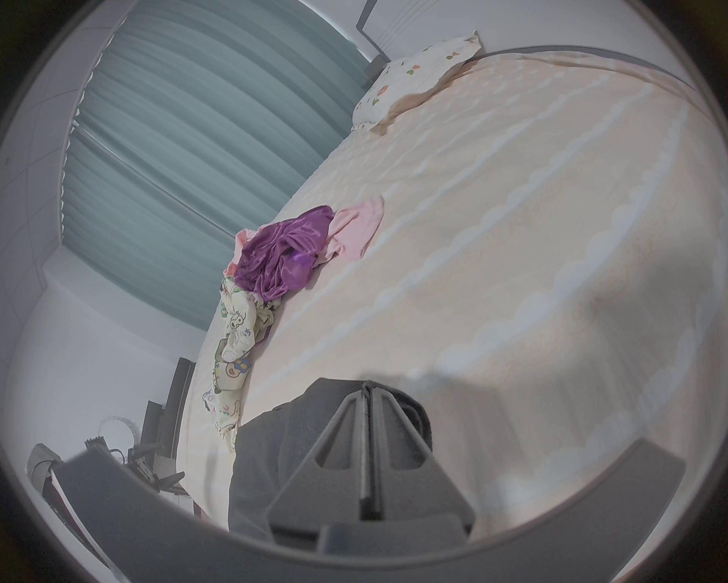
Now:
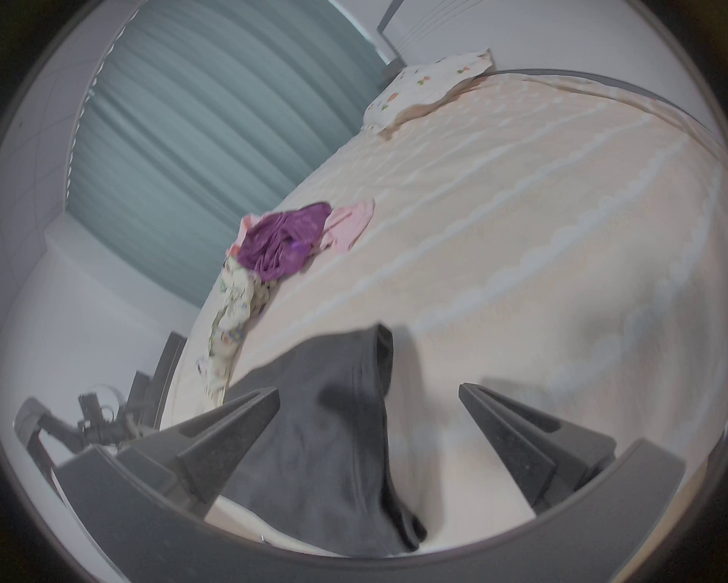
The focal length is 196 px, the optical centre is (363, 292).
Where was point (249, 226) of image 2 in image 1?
[245, 241]
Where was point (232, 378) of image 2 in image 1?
[243, 415]
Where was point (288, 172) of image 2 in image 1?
[281, 184]
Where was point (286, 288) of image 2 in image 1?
[293, 307]
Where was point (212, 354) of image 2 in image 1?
[218, 390]
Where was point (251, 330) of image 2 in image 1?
[258, 358]
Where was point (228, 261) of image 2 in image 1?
[226, 283]
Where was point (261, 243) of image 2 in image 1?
[259, 259]
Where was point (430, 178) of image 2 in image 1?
[445, 165]
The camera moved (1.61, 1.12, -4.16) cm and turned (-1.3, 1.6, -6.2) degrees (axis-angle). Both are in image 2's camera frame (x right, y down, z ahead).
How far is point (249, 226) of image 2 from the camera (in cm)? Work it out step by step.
Same point in image 1: (245, 241)
Lens distortion: too large to triangulate
Estimated depth ~ 42.3 cm
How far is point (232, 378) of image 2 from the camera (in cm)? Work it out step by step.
Same point in image 1: (243, 415)
Lens distortion: too large to triangulate
Estimated depth ~ 31.0 cm
